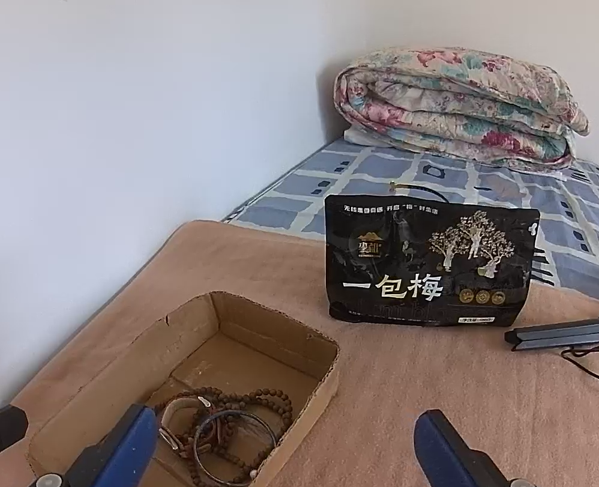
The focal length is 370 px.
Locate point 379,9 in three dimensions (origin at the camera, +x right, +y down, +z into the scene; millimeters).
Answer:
(328, -969, 1270)

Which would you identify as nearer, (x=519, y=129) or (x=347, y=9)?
(x=519, y=129)

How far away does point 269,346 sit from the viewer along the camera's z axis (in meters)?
0.374

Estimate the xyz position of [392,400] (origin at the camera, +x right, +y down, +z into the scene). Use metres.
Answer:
(0.092, 0.148, 0.325)

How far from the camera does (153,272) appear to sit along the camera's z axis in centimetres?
53.0

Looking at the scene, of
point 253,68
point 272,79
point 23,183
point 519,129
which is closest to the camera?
point 23,183

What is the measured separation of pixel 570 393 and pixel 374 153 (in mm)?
837

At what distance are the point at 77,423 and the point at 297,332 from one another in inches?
9.02

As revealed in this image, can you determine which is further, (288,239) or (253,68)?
(253,68)

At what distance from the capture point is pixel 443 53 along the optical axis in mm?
895

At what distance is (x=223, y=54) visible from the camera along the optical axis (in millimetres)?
644

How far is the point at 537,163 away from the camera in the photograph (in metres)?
0.902

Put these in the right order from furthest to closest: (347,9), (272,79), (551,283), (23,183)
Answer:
(347,9), (272,79), (551,283), (23,183)

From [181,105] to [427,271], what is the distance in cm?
46.8

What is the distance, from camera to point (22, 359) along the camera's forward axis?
1.176 ft

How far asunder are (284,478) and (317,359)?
11.7cm

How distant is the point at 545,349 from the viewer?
35.9cm

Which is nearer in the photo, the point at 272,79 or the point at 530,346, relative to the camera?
the point at 530,346

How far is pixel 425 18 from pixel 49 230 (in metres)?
1.459

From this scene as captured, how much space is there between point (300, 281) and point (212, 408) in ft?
0.768

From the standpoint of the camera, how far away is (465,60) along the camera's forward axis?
859mm

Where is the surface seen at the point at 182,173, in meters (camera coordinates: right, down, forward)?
(-0.199, -0.126, 0.609)

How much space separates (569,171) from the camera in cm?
99.8
